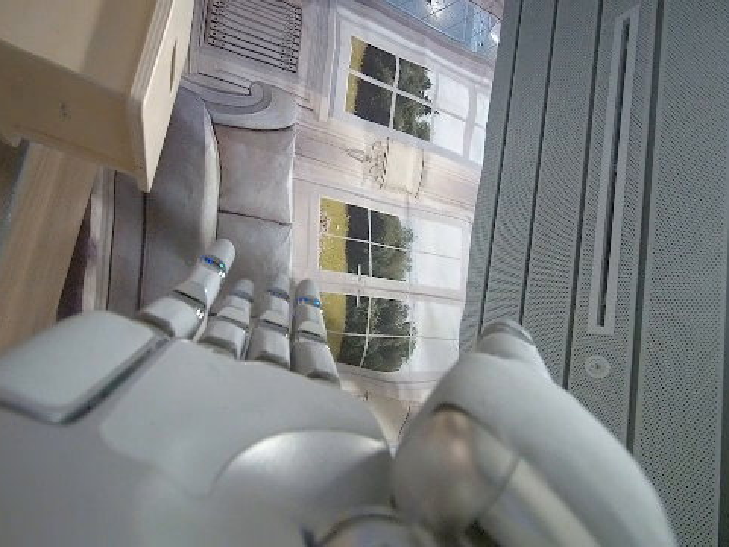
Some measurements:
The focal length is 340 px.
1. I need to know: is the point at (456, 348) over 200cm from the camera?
no
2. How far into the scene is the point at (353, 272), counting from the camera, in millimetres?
about 730mm
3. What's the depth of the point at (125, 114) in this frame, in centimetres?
about 19.6cm
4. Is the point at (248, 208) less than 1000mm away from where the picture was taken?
yes
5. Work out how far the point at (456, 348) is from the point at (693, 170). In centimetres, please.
about 92.6cm
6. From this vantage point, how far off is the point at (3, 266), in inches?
about 11.6in
